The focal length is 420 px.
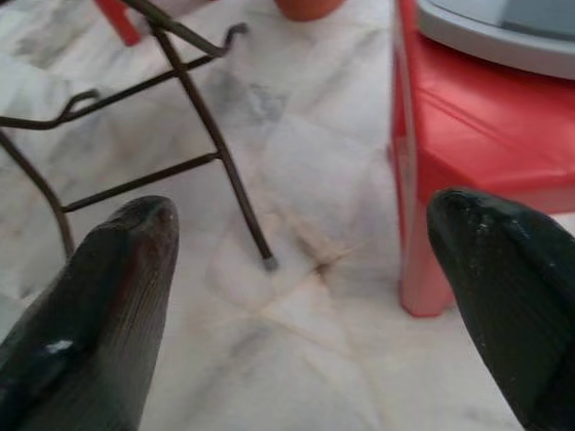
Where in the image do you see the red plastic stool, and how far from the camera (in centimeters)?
(497, 143), 28.3 centimeters

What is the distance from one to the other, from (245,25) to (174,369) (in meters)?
0.806

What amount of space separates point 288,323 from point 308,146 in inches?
14.04

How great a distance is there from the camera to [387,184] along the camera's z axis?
78.1 centimetres

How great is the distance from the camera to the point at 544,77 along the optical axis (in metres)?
0.287

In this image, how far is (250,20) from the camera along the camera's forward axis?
101.7 cm

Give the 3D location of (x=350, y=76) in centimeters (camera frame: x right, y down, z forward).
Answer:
(13.2, -29.1, 87.3)

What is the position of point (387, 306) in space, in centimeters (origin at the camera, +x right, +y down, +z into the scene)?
(16.8, 15.4, 70.8)

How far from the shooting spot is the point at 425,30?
0.304 metres

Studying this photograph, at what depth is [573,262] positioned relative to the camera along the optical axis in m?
0.064

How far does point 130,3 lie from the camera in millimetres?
524

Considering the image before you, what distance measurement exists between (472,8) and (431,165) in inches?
4.18

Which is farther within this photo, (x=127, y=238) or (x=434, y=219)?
(x=434, y=219)

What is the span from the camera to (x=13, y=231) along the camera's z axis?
3.462 ft

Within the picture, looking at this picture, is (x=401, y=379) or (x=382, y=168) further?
(x=382, y=168)

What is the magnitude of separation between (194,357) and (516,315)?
31.17 inches

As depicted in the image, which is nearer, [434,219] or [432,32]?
[434,219]

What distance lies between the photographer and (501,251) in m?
0.073
